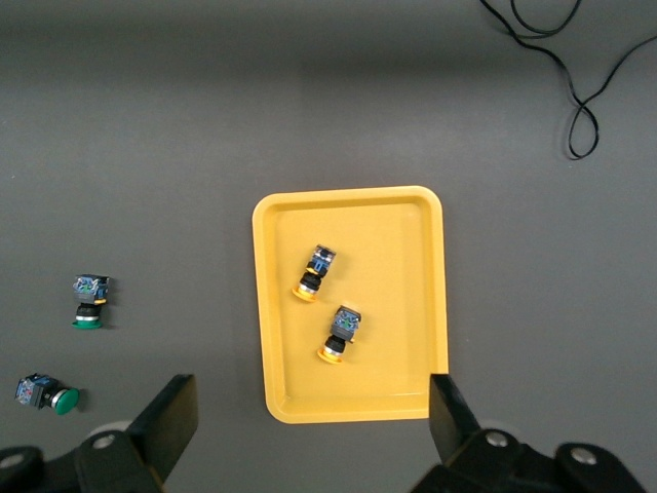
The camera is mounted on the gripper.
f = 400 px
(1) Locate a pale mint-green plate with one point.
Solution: No pale mint-green plate in this image
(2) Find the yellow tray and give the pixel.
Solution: (421, 258)
